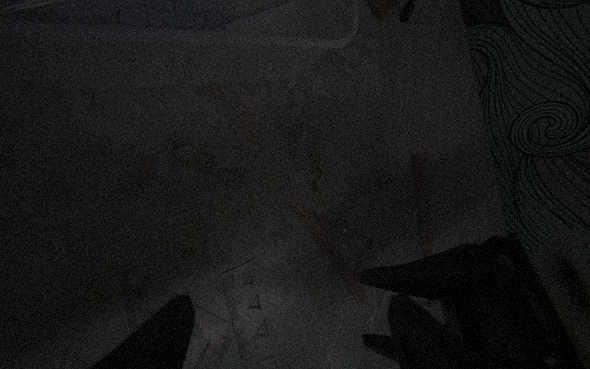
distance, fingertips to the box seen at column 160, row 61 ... 13.7 cm
